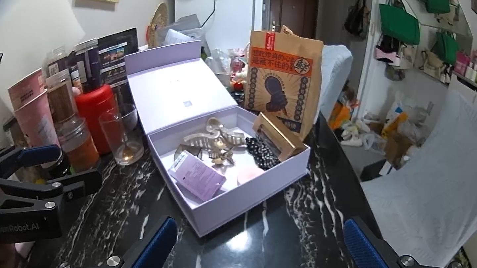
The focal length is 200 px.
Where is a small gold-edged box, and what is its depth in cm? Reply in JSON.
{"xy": [278, 136], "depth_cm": 33.3}
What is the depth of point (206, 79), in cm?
48.4
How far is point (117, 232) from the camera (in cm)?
24.1
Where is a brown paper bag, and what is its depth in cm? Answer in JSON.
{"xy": [285, 80], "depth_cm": 40.0}
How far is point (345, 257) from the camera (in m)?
0.237
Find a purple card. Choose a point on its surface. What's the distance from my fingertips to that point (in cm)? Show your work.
Where the fingertips would meet: at (262, 213), depth ~ 12.9 cm
Purple card: at (199, 178), depth ~ 30.4 cm
Forward = object depth - fingertip depth = 30.4 - 12.9 = 17.5 cm
Right of the fingertips ~ -9.7 cm
Down from the fingertips ~ -0.4 cm
Distance = sqrt(forward**2 + right**2 + down**2) = sqrt(17.5**2 + (-9.7)**2 + (-0.4)**2) = 20.0 cm
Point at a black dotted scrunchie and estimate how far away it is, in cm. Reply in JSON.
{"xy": [262, 153], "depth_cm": 36.1}
